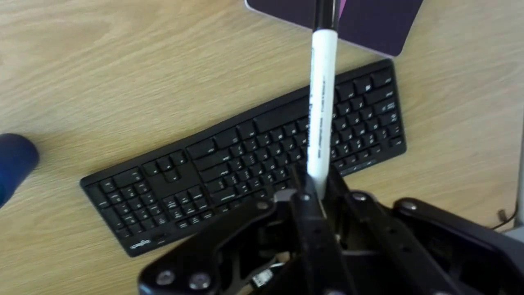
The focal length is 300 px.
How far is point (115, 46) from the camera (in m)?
0.342
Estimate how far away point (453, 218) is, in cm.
11.3
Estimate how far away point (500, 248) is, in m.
0.096
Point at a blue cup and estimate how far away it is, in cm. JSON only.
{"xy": [19, 153], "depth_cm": 34.4}
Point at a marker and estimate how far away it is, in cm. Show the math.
Location: (324, 38)
Edge pixels: (309, 98), (332, 99)
Size in the image = √((332 - 309)² + (99 - 98)²) = 23 px
Real size ≈ 1.1 cm
Distance from the camera = focal length × real size / size in the image = 300 × 1.1 / 23 = 14.3 cm
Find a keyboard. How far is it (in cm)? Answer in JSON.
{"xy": [159, 195], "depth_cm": 40.5}
